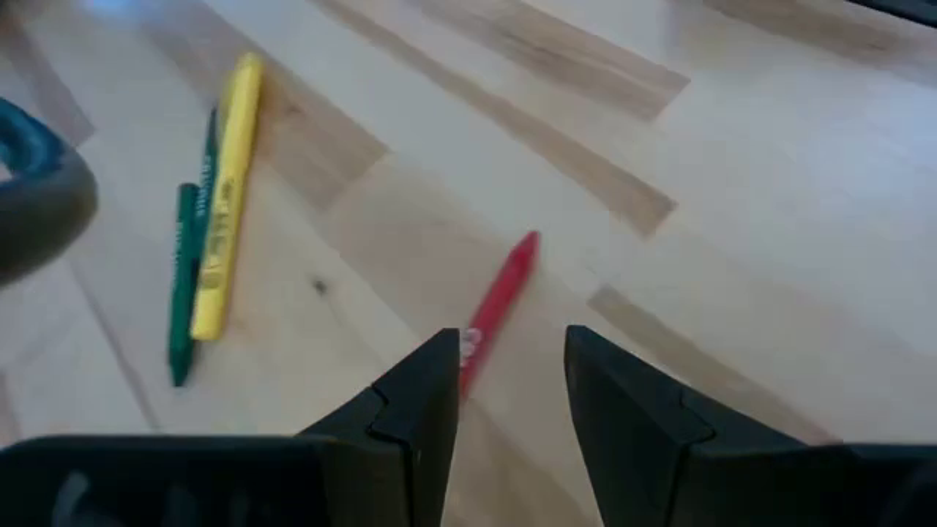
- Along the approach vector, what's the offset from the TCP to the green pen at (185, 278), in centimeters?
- 7.3 cm more.
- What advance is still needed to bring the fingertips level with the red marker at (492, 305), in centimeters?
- Something like 3.9 cm.
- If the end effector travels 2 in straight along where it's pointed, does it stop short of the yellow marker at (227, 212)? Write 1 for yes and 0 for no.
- 1
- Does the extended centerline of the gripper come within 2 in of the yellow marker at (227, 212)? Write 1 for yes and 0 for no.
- 0
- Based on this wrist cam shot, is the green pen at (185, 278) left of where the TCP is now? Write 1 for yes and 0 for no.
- 1
